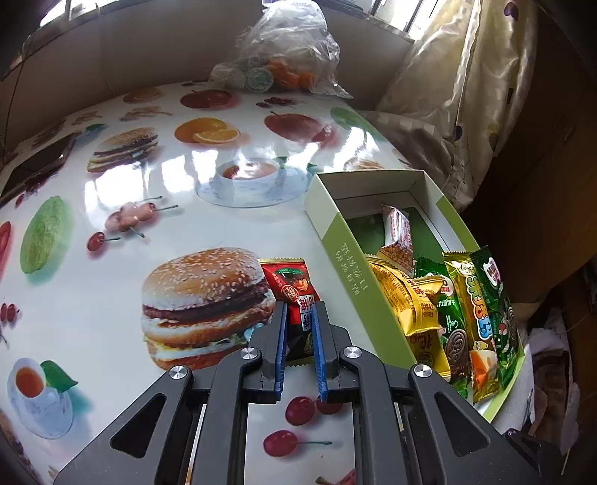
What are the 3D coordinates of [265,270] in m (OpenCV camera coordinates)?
(-0.018, 0.011, 0.125)

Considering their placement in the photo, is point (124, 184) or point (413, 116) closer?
point (124, 184)

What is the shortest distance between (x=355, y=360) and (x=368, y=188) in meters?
0.17

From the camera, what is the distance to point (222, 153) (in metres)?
0.21

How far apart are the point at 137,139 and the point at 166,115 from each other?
0.06 m

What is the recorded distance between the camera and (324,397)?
6.7 cm

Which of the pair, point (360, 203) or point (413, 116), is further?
point (413, 116)

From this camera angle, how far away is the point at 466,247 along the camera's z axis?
19.3 centimetres

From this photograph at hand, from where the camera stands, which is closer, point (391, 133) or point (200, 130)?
point (200, 130)

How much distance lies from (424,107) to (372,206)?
21.50 inches

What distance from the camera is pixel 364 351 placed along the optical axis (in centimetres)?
7.9

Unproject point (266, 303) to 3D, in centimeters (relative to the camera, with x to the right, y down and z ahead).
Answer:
(-1.9, 3.4, 14.5)

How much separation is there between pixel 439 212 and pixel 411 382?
0.21m

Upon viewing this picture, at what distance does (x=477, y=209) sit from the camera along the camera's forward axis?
65.2cm

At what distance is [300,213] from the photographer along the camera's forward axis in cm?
19.1

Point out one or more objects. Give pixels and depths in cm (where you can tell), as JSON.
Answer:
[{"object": "glossy red-and-black foil snack packet", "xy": [289, 285], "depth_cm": 12.2}, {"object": "cream patterned curtain", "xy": [466, 75]}, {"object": "table", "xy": [111, 194], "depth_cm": 15.6}]

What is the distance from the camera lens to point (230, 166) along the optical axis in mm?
203

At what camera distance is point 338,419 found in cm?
11.4
